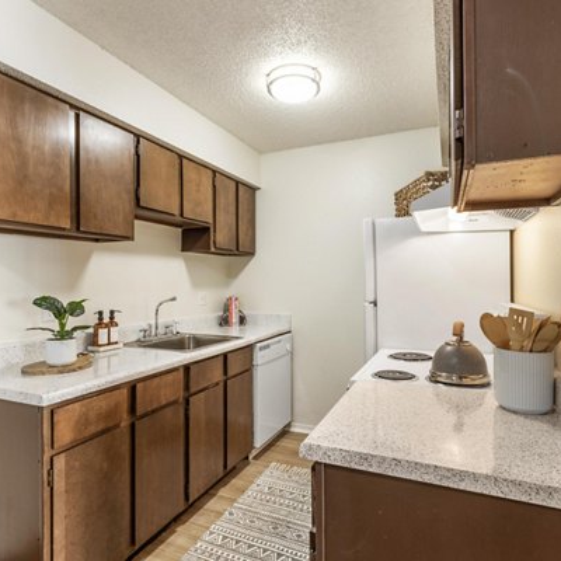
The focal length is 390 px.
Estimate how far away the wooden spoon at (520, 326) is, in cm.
107.3
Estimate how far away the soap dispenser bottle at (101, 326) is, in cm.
214.8
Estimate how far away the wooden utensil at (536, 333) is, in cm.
104.7
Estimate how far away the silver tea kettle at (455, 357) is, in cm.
140.5
